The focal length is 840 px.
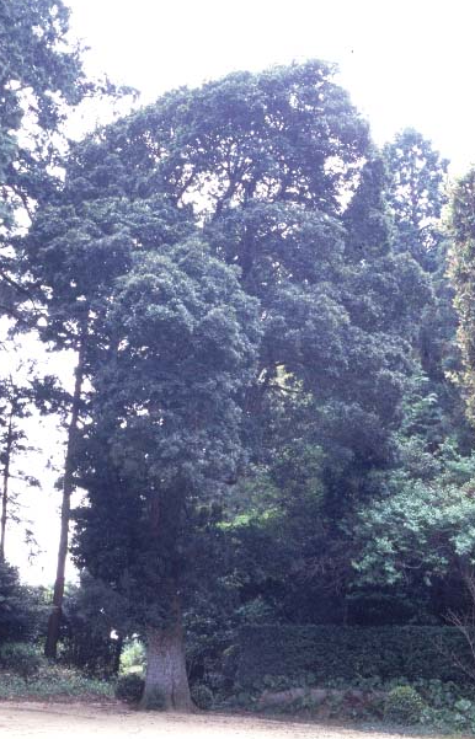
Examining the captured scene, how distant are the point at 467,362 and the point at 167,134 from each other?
1036 cm

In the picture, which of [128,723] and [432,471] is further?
[432,471]

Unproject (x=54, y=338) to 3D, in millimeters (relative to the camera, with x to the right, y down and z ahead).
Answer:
(-3929, -662, 18184)

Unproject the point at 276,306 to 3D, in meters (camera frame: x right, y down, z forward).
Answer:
(0.78, -1.27, 17.03)

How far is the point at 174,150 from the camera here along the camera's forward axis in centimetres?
1822

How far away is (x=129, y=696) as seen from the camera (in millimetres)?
18191

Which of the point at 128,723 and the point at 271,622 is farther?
the point at 271,622

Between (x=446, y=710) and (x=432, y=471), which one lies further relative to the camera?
(x=432, y=471)

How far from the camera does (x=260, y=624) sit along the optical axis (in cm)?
2057

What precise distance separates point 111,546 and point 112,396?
363cm

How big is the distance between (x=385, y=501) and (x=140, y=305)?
7573mm

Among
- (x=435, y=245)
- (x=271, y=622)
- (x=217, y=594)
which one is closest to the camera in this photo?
(x=217, y=594)

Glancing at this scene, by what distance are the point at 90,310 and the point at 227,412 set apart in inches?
147

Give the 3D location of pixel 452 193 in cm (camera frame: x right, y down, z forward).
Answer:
(296, -243, 1160)

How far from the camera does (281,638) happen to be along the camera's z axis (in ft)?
64.8

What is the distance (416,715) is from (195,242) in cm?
1004

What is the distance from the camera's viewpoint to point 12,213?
54.2ft

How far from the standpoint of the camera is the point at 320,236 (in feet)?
57.4

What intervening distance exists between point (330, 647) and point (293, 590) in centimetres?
162

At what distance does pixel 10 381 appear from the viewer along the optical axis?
68.9 feet

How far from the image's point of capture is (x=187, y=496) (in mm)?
16728

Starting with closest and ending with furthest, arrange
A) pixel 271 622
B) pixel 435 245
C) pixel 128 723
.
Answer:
pixel 128 723 → pixel 271 622 → pixel 435 245

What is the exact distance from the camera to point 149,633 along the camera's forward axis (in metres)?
17.4
